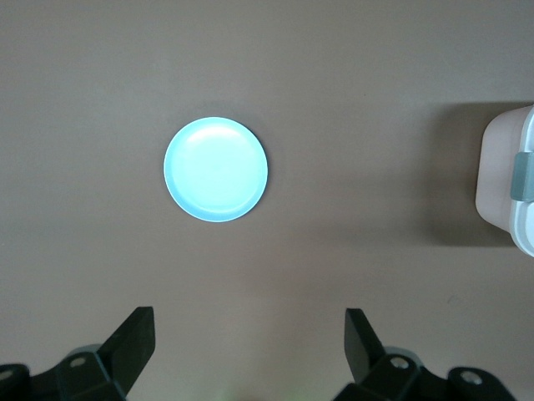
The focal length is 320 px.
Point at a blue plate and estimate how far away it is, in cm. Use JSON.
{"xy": [215, 160], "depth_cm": 57.9}
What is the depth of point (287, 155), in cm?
57.7
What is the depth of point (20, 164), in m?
0.60
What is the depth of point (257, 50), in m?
0.54
